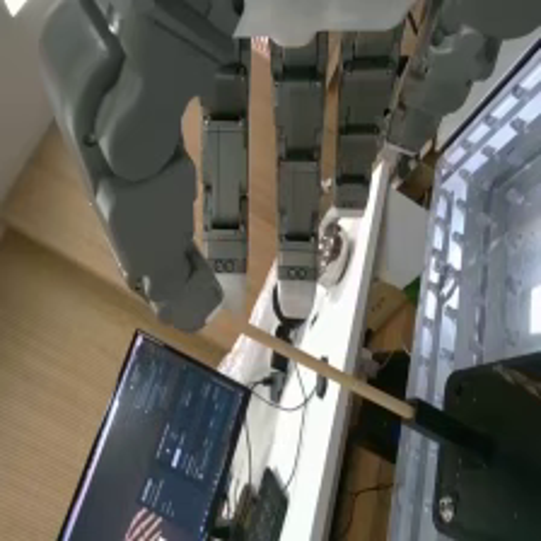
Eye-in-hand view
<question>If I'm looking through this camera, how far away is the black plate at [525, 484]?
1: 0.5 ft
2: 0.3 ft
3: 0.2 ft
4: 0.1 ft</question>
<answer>1</answer>
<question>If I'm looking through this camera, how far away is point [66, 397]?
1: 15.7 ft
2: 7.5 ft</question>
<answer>2</answer>
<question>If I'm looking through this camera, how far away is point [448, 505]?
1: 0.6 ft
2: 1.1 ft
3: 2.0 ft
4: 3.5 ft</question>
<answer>1</answer>
